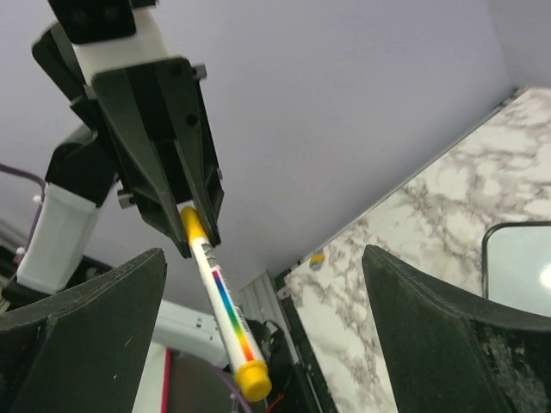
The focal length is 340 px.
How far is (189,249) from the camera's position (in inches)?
7.53

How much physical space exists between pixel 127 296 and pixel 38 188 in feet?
2.23

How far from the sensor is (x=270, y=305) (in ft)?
2.54

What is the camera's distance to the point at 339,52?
670 mm

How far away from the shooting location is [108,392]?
0.10m

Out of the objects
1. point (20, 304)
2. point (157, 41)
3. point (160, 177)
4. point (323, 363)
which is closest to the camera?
point (160, 177)

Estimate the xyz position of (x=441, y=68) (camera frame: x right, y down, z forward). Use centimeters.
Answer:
(36.0, -30.8, 73.6)

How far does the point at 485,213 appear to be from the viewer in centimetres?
59.6

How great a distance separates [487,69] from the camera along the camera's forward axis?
2.508 ft

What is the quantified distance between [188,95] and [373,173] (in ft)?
2.15

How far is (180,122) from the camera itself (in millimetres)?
214

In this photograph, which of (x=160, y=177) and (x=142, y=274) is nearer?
(x=142, y=274)

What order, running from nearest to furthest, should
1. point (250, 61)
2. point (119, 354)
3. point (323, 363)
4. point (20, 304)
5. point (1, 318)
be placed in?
point (1, 318), point (119, 354), point (20, 304), point (323, 363), point (250, 61)

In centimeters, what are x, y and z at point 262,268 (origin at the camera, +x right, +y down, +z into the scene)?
(-3.9, 15.0, 85.4)

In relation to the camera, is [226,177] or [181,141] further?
[226,177]

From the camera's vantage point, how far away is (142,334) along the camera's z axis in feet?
0.40

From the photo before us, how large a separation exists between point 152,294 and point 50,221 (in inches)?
11.81

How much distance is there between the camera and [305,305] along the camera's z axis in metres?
0.71

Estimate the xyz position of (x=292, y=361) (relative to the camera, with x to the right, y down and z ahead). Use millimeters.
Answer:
(27, 285, 625)

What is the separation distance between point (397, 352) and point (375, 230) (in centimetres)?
65.0

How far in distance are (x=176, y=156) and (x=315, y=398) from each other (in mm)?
491

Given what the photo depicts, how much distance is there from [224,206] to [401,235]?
1.247ft

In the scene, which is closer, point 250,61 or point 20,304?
point 20,304
